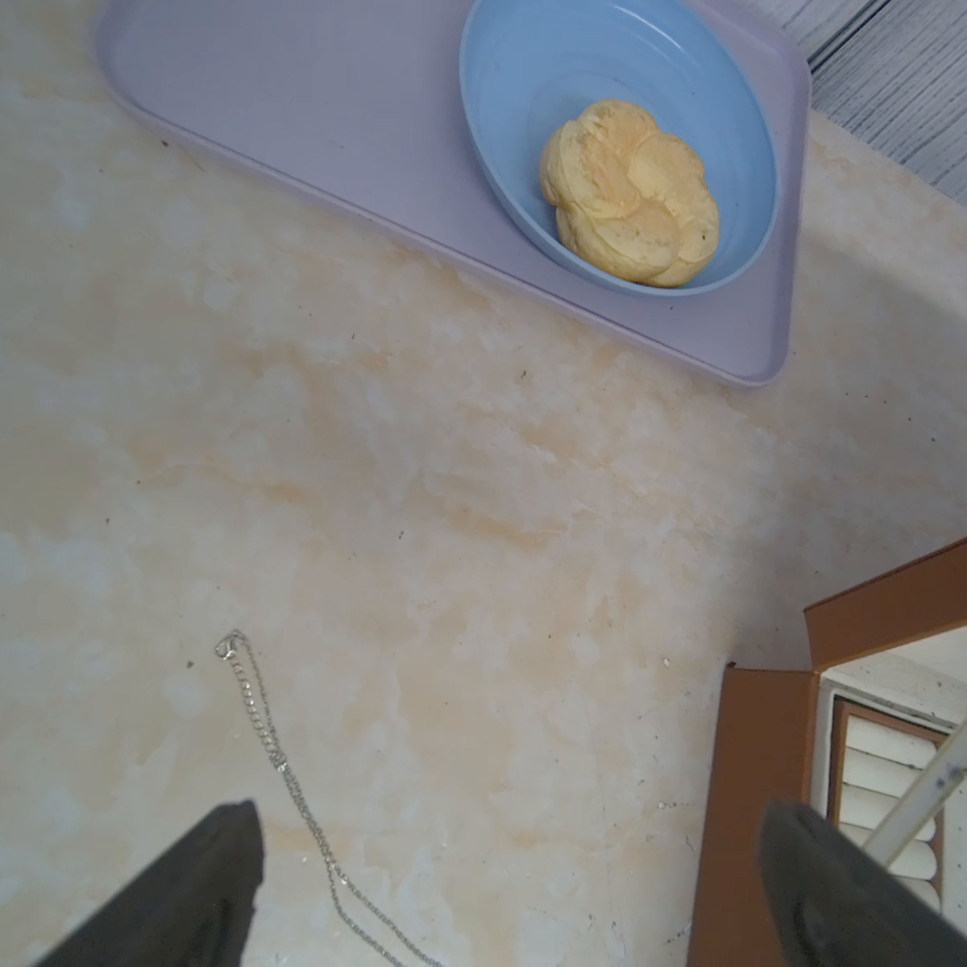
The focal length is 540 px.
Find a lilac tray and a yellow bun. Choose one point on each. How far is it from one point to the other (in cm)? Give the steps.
Lilac tray: pixel (312, 92), depth ≈ 26.7 cm
Yellow bun: pixel (624, 179), depth ≈ 27.1 cm
Offset across the image ≈ 16.0 cm
Depth offset = 27.1 - 26.7 = 0.4 cm
Total distance = √(offset across the image² + depth offset²) = √(16.0² + 0.4²) = 16.0 cm
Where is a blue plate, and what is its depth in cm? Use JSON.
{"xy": [549, 55], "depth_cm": 31.0}
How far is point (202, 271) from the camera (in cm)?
23.9
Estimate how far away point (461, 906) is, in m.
0.226
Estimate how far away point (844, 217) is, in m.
0.381
